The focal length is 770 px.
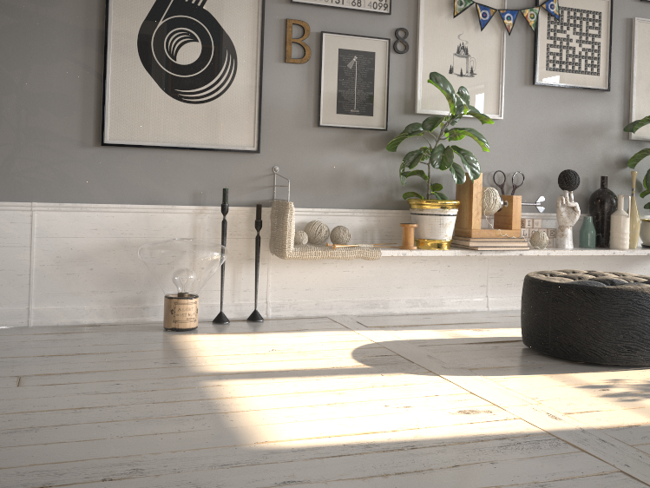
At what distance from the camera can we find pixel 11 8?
12.1 feet

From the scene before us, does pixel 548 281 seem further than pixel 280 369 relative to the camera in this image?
Yes

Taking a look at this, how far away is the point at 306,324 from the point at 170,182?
1.02 metres

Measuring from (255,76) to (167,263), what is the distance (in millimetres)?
1144

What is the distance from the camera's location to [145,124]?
12.9 feet

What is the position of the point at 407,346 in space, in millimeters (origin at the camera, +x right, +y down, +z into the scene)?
(379, 465, 3552)

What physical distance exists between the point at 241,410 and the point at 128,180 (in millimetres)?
1818

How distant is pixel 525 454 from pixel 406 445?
0.33 meters

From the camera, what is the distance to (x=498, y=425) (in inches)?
94.7

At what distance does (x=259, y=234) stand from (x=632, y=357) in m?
1.98

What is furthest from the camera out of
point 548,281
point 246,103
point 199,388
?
point 246,103

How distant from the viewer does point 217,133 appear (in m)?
4.04

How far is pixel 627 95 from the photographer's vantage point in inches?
193

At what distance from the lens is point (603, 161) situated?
4879 mm

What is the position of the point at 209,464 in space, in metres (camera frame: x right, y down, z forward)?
(-0.29, 0.56, 2.04)

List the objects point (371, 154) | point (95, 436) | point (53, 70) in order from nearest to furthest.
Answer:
point (95, 436), point (53, 70), point (371, 154)

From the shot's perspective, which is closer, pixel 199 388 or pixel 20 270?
pixel 199 388

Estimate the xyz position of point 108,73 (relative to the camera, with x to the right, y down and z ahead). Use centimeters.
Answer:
(-108, -85, 384)

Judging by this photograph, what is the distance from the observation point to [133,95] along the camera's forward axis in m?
3.89

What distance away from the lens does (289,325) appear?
4002 millimetres

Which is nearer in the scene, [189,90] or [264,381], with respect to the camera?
[264,381]

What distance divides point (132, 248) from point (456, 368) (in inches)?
70.7

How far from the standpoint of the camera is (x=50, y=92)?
3.79 meters
